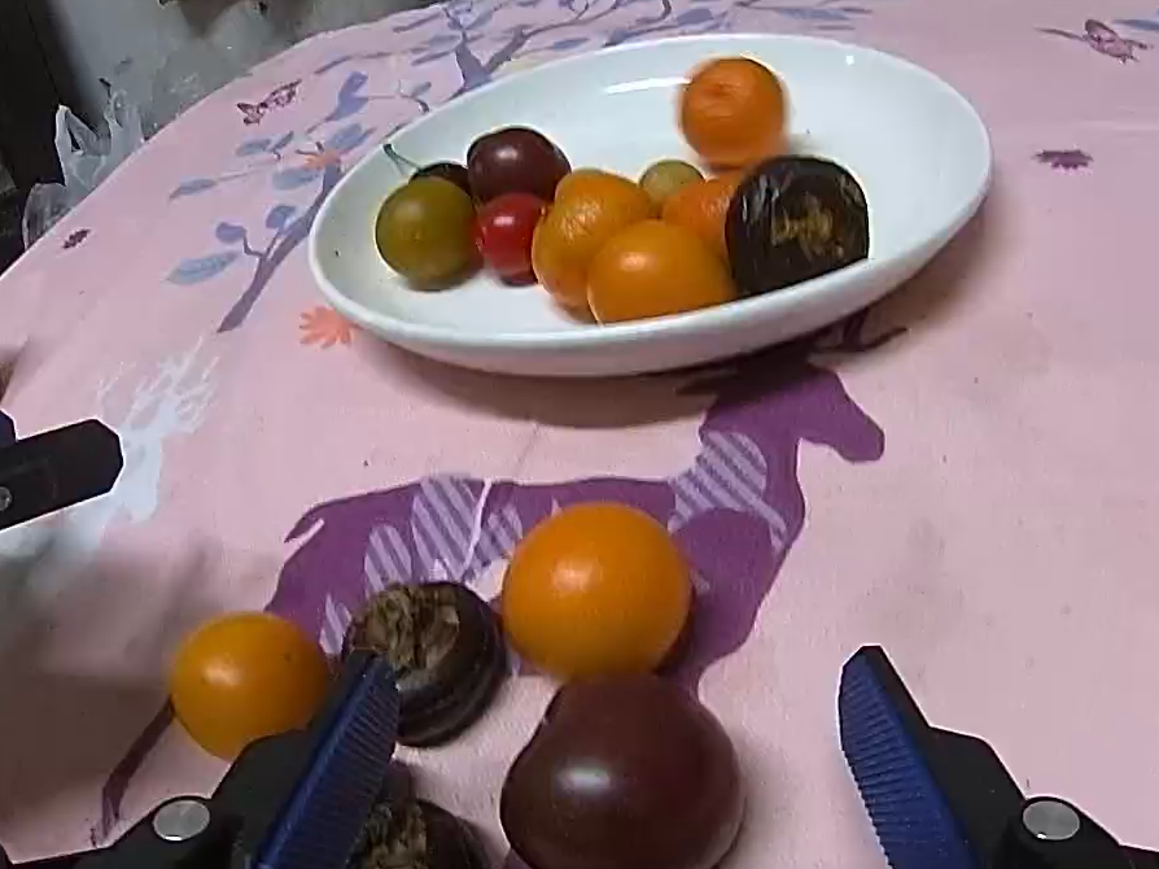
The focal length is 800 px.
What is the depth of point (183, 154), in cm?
52.5
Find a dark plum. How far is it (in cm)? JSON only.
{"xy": [624, 794], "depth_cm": 11.7}
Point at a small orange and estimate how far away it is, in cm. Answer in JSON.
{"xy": [250, 684], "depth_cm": 15.1}
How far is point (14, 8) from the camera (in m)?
1.046
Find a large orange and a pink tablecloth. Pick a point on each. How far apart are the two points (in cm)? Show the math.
Large orange: at (598, 586), depth ≈ 15.0 cm
Pink tablecloth: at (1136, 483), depth ≈ 16.7 cm
Offset across the image ≈ 13.2 cm
Depth offset = 16.7 - 15.0 = 1.7 cm
Straight-line distance = sqrt(offset across the image^2 + depth offset^2) = sqrt(13.2^2 + 1.7^2) = 13.3 cm
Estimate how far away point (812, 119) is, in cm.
32.4
